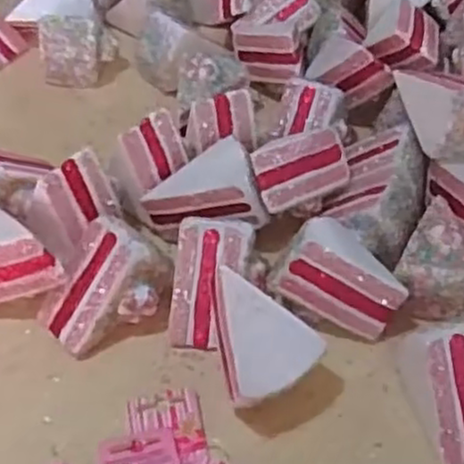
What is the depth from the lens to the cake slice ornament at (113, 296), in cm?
51.4
